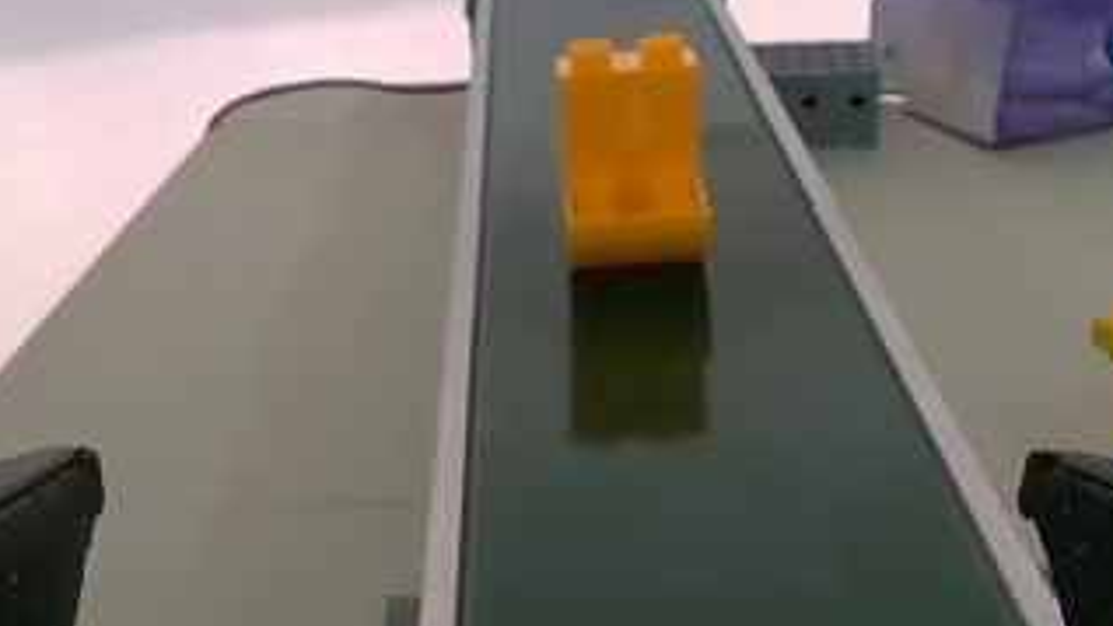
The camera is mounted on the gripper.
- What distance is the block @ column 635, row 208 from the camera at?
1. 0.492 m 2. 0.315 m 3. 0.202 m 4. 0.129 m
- 2
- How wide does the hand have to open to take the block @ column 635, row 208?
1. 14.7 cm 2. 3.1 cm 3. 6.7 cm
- 2
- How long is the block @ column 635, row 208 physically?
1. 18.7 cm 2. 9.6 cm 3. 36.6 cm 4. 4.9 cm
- 4
